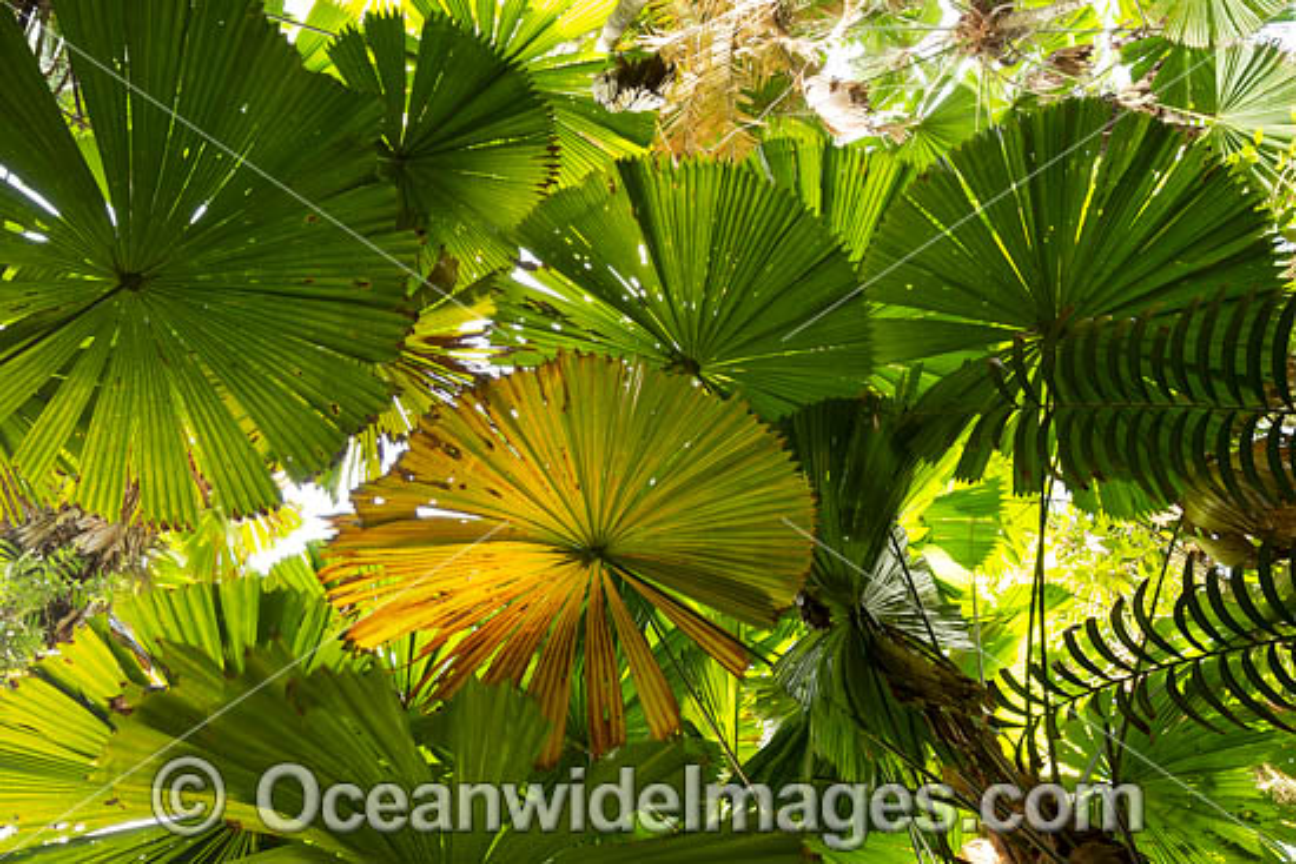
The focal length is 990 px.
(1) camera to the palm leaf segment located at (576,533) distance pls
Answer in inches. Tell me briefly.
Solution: The palm leaf segment located at (576,533) appears at a camera distance of 73.6in.
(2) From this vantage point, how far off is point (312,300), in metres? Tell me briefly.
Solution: Point (312,300) appears at a camera distance of 1.884m.
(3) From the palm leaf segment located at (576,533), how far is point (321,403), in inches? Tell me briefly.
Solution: distance from the palm leaf segment located at (576,533) to point (321,403) is roughly 23.0in
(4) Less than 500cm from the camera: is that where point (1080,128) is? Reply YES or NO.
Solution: YES
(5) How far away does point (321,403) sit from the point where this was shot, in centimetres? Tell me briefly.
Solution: The distance between the lens and point (321,403) is 198.4cm.
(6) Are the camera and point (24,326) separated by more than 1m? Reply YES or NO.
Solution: YES
